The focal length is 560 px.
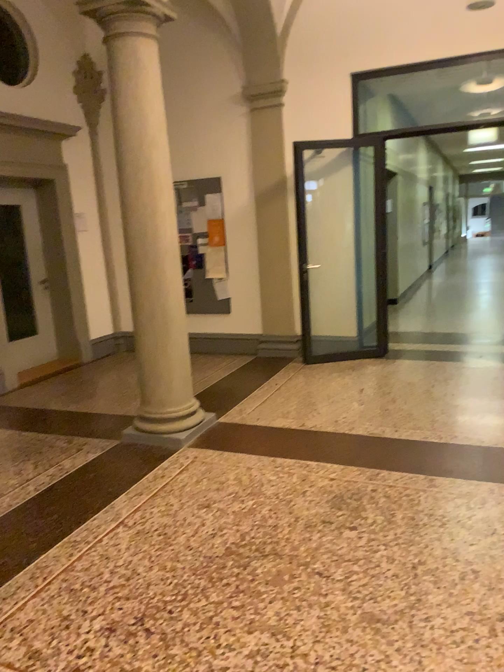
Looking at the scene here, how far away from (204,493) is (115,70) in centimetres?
280

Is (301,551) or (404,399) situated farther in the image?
(404,399)

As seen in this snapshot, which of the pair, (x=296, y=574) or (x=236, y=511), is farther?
(x=236, y=511)

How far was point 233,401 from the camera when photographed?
478 centimetres

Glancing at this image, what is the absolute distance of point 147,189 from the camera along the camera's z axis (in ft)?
12.3

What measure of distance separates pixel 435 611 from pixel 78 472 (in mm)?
2351

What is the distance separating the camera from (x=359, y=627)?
81.6 inches

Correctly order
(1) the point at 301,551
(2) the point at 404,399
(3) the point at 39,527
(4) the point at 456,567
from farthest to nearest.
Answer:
(2) the point at 404,399, (3) the point at 39,527, (1) the point at 301,551, (4) the point at 456,567

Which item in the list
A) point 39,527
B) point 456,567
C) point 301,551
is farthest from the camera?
point 39,527

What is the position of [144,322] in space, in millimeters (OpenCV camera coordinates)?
(-753, -41, 3939)

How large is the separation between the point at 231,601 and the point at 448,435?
2185 mm

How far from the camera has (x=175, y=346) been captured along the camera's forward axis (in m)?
4.06

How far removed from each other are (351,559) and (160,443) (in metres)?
1.84

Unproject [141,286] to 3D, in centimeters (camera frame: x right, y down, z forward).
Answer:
(-77, -30, 391)

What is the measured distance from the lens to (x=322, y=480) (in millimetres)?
3301

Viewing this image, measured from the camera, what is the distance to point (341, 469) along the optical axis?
135 inches

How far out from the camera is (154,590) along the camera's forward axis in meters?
2.36

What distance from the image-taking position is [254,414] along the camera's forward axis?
174 inches

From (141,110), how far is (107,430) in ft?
7.83

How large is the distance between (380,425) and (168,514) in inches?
71.5

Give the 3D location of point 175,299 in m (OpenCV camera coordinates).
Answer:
(-0.54, -0.21, 4.00)

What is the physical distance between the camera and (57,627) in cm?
217
